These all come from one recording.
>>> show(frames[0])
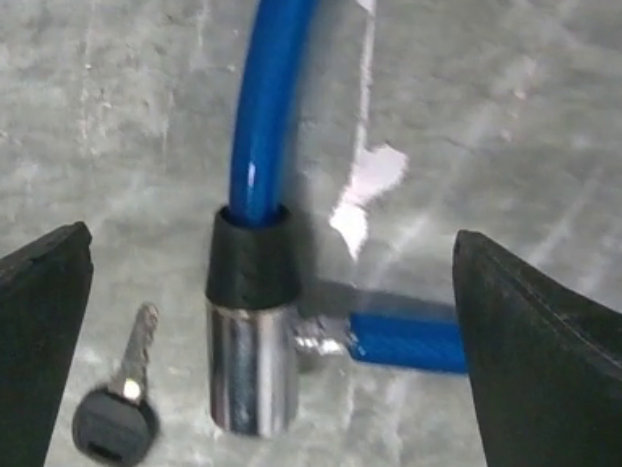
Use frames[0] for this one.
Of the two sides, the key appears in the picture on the left.
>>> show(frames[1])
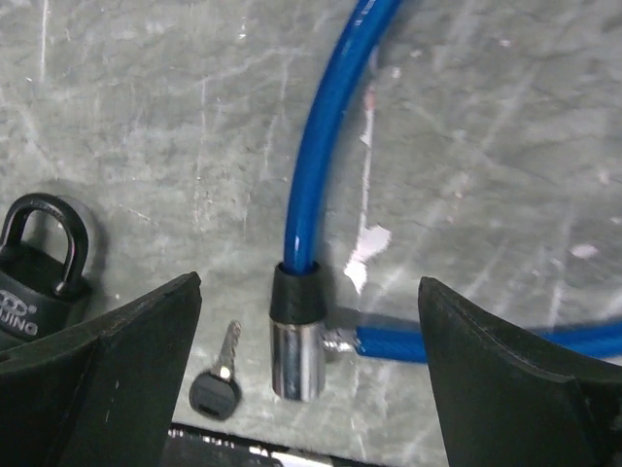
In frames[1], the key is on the left.
